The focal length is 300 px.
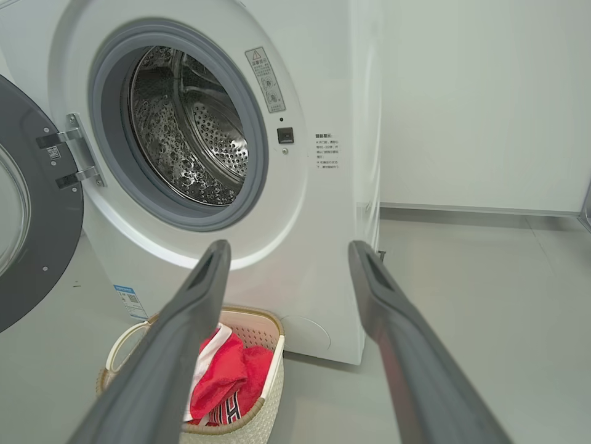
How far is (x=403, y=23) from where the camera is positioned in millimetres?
705

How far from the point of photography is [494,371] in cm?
51.8

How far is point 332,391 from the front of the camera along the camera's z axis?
1.673ft

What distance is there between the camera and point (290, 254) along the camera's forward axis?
0.434m

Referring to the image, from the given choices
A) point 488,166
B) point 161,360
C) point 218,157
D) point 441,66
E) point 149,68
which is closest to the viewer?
point 161,360

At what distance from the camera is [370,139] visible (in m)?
0.477

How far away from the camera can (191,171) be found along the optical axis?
570mm

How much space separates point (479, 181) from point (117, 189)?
870 millimetres

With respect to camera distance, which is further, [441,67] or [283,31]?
[441,67]

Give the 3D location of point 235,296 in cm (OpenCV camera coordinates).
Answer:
(-10.4, 12.9, 51.5)

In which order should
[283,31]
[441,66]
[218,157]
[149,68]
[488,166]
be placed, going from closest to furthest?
[283,31] → [149,68] → [218,157] → [441,66] → [488,166]

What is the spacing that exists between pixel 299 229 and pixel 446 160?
2.009ft

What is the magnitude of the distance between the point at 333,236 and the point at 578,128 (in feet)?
2.370

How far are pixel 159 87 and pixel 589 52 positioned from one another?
2.864 ft

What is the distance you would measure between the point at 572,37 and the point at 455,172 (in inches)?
14.24

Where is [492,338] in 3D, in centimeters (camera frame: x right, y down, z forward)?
(36.5, 21.6, 57.6)

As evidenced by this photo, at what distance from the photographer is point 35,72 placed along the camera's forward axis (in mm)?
399

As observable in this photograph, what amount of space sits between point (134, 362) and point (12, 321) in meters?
0.535

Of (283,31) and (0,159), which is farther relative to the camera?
(0,159)

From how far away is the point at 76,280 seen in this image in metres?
0.868

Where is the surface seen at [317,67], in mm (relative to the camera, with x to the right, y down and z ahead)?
(22, -157, 310)

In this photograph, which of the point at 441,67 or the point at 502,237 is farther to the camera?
the point at 502,237

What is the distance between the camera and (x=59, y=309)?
2.479 ft
